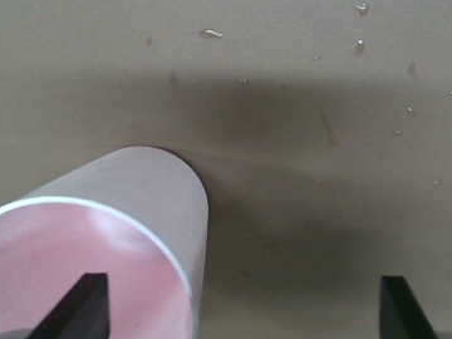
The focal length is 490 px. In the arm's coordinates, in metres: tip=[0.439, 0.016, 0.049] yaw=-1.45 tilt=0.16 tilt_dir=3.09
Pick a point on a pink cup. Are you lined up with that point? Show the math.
Pink cup: at (126, 217)
Going straight down, the gripper lands at: (257, 210)
Offset right in the image ≈ -0.032 m
Offset up in the image ≈ 0.036 m
Image right, in the arm's axes = (cos(yaw), sin(yaw)) = (cos(-1.45), sin(-1.45)) = (0.121, -0.993)
Image up, in the arm's axes = (-sin(yaw), cos(yaw)) = (0.993, 0.121)
Move = offset right × image right + offset up × image up = -0.032 × (0.121, -0.993) + 0.036 × (0.993, 0.121) = (0.032, 0.036) m
New position = tip + move = (0.439, 0.016) + (0.032, 0.036) = (0.471, 0.052) m
Distance to move = √(0.032² + 0.036²) = 0.048 m
Lined up (within 0.02 m)? 0.048 ≥ 0.02, so no
